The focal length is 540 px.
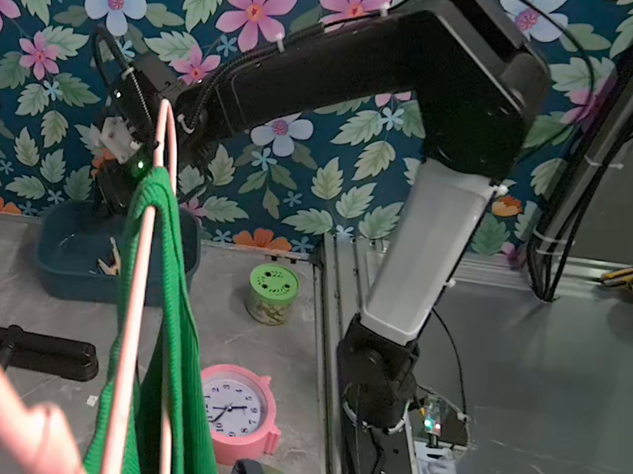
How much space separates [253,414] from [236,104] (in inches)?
13.55

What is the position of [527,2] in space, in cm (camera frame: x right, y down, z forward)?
(23.3, -26.8, 80.5)

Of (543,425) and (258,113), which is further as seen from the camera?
(543,425)

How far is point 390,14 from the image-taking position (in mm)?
455

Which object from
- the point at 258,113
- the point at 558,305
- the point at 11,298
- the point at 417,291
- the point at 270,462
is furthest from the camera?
the point at 558,305

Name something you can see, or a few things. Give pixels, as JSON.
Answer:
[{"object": "pink hanger", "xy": [136, 282]}]

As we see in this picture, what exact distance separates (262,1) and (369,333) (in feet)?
1.463

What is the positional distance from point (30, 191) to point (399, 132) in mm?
638

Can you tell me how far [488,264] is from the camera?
101.6cm

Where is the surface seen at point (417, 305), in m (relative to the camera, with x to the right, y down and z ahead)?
(0.082, 0.060, 0.565)

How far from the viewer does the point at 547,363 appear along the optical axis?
0.877 metres

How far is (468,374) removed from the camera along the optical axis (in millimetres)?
830

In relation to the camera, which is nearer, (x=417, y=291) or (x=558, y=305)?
(x=417, y=291)

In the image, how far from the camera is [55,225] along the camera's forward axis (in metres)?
0.810

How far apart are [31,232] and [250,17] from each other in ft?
1.586

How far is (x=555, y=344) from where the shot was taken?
90.9cm

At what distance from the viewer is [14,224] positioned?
33.78 inches

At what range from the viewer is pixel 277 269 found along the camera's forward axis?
822 mm
